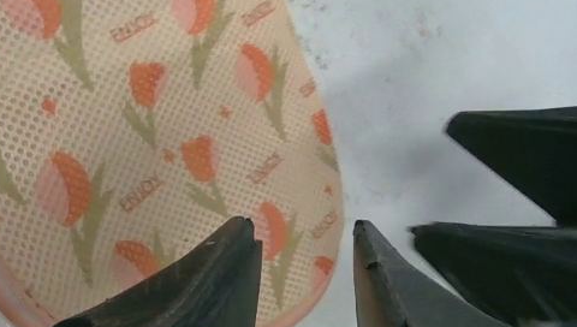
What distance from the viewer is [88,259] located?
0.715 feet

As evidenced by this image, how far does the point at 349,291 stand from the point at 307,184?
0.095 metres

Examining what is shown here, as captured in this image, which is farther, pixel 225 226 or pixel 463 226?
pixel 463 226

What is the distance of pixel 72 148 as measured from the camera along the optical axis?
0.719 ft

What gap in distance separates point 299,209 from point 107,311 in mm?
201

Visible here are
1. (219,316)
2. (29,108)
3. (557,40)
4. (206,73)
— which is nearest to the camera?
(219,316)

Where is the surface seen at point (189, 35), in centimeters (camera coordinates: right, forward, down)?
(-4.6, 24.9, -6.0)

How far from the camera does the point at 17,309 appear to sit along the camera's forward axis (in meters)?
0.208

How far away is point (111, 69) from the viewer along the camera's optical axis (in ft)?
0.755

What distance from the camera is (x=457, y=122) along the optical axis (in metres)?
0.255

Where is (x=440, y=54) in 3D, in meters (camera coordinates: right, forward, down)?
(0.118, 0.397, -0.084)

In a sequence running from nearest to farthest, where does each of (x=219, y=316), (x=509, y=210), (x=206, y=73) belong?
(x=219, y=316) < (x=206, y=73) < (x=509, y=210)

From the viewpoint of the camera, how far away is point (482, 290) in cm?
18.6

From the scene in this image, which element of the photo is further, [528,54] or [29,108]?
[528,54]

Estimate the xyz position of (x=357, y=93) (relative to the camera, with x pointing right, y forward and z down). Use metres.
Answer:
(0.047, 0.351, -0.047)

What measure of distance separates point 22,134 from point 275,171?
0.119m

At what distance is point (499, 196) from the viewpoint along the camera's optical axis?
0.431 meters

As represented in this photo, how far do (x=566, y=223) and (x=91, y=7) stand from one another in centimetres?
24.7

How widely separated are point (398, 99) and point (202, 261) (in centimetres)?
28.9

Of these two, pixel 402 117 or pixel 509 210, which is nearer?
pixel 402 117

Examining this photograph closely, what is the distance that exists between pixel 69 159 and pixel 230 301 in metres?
0.141

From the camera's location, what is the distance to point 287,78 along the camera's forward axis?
281 millimetres

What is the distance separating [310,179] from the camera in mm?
286
